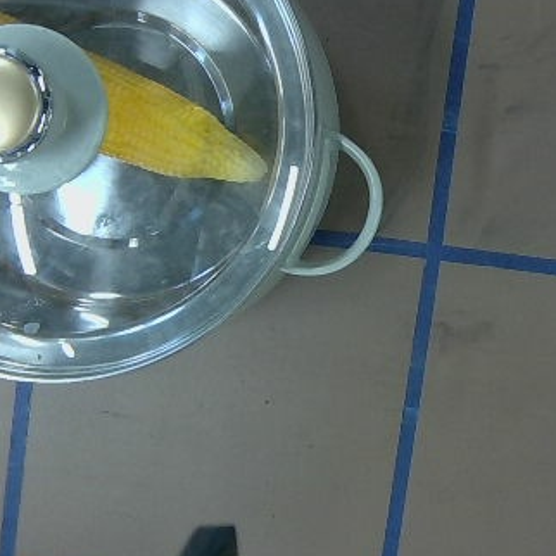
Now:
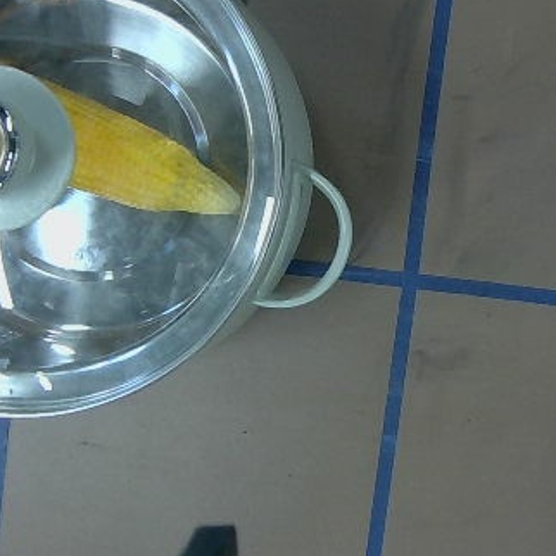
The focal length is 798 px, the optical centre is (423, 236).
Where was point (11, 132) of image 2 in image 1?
[44, 92]
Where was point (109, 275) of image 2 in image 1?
[134, 242]
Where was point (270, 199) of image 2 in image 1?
[299, 165]
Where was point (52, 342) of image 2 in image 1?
[81, 309]
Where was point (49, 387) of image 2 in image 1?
[72, 354]
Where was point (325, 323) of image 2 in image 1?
[348, 294]
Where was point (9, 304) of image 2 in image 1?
[33, 271]
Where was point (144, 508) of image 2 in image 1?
[165, 477]
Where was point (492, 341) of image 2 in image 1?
[516, 313]
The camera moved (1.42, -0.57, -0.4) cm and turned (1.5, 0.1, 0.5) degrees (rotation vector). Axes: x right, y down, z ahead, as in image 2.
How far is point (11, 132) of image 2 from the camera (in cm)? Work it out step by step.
In image 1: (44, 92)
Lens distortion: small
Corrected for the turn = (44, 92) rotated by (-1.5, -0.1, -0.5) degrees = (43, 117)
Shift in x = 43 − 11 = 32 px
Pixels from centre = 43 − 423 = -380 px
Depth = (focal length × move right − pixels from centre × move ahead) / shift = (798 × 1.42 − (-380) × (-0.4)) / 32 = (1133.16 − 152) / 32 = 981.16 / 32 = 30.7 cm
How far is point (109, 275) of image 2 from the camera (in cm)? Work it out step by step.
In image 1: (134, 242)
Lens distortion: small
Corrected for the turn = (134, 242) rotated by (-1.5, -0.1, -0.5) degrees = (132, 265)
Shift in x = 132 − 109 = 23 px
Pixels from centre = 132 − 423 = -291 px
Depth = (focal length × move right − pixels from centre × move ahead) / shift = (798 × 1.42 − (-291) × (-0.4)) / 23 = (1133.16 − 116.4) / 23 = 1016.76 / 23 = 44.2 cm
